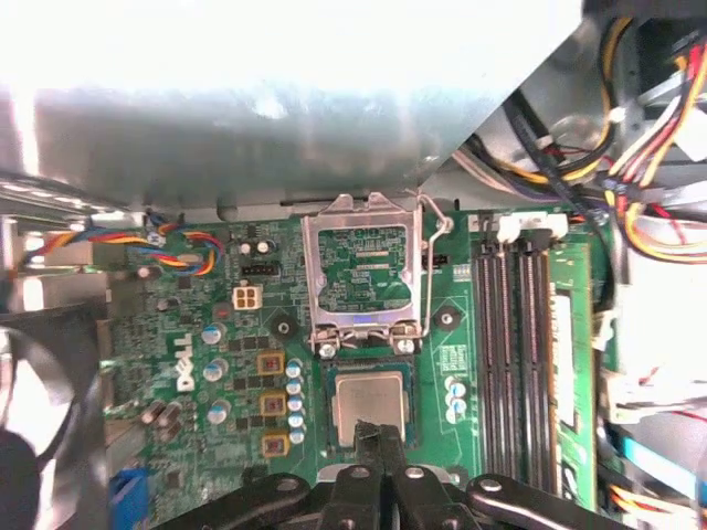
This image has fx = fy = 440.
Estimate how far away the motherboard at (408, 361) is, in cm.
18.9
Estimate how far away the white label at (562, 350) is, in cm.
18.6
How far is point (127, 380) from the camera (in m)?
0.200
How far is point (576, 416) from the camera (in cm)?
17.7
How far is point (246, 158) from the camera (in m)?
0.122
